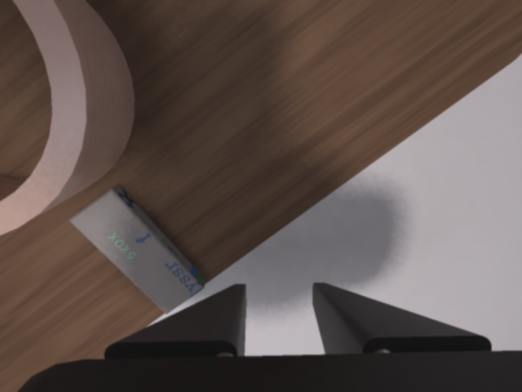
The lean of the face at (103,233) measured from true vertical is 90 degrees.
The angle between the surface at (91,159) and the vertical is 0 degrees.
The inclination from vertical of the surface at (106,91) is 0 degrees.
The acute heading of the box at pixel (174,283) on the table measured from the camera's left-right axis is 56 degrees.
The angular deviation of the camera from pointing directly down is 18 degrees.
